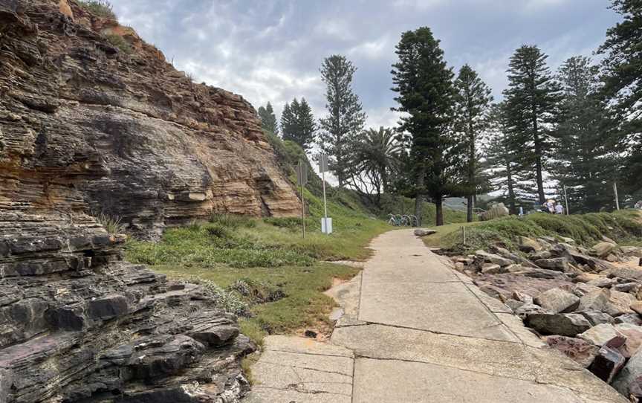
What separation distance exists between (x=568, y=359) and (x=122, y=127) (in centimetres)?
1294

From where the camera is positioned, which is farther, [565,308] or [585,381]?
[565,308]

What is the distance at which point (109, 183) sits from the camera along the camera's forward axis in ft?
34.2

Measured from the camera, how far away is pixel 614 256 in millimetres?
13836

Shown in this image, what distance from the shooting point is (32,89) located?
126 inches

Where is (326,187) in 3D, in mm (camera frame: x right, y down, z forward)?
(582, -1514, 35062)

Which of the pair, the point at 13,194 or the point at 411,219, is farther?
the point at 411,219

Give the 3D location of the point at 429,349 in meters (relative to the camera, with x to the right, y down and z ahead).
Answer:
(1.32, 1.80, 4.11)

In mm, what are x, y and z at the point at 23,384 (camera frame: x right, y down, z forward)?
(-1857, 1143, 2094)

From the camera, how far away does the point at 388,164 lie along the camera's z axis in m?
37.2

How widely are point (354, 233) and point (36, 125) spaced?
15427mm

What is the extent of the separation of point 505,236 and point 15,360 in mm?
14529

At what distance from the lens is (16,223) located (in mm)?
2777

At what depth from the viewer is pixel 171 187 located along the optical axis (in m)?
11.6

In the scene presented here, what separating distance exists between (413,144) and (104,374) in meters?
26.8

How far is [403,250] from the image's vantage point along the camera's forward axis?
40.2ft

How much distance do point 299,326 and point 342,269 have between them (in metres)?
3.98

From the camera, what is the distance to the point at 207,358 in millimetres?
3248

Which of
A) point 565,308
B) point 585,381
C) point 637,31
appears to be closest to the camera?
point 585,381

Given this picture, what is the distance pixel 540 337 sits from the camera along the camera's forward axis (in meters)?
4.71

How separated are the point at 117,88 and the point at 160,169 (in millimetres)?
3404

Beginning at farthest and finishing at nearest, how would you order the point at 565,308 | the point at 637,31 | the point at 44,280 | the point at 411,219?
the point at 411,219
the point at 637,31
the point at 565,308
the point at 44,280

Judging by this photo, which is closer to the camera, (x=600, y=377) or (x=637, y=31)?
(x=600, y=377)
